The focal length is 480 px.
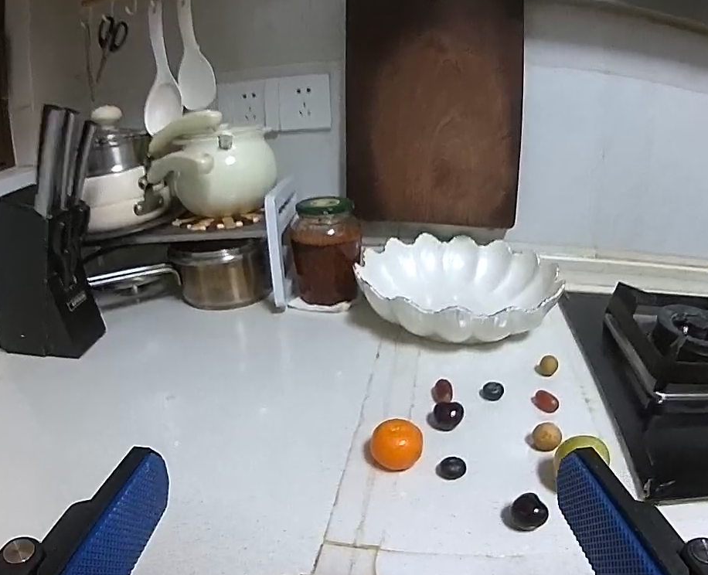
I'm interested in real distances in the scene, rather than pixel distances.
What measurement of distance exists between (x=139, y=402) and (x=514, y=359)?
43.4 cm

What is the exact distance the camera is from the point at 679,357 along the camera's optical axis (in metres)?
0.46

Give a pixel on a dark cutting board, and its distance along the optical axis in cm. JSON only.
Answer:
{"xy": [435, 113], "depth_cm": 67.1}

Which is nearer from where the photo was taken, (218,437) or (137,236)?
(218,437)

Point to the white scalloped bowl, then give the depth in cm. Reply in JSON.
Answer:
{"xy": [461, 290], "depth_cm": 70.7}

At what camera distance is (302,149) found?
757 mm

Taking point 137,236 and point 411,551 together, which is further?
point 137,236

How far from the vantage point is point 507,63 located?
62.0 centimetres

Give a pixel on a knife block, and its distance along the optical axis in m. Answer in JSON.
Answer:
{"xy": [47, 283], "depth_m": 0.514}

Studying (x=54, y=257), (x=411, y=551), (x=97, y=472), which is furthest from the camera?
(x=54, y=257)

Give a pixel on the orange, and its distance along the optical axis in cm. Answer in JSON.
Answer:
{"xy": [396, 443], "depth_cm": 37.3}

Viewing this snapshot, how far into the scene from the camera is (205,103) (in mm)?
652

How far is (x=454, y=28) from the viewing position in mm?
616

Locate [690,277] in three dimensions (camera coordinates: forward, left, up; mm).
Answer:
(695, -599, 26)

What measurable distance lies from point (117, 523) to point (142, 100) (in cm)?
75.0

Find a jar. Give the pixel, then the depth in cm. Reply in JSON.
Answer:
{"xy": [325, 260], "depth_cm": 65.3}

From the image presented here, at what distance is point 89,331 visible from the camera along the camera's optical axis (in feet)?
1.94

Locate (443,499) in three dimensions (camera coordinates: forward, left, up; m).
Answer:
(0.348, -0.071, -0.168)

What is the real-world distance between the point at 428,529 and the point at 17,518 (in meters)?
0.36

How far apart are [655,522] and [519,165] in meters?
0.67

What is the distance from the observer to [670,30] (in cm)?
55.7

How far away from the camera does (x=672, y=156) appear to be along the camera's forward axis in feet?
2.10

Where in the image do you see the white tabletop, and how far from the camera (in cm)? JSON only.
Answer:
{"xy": [213, 407], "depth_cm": 47.1}
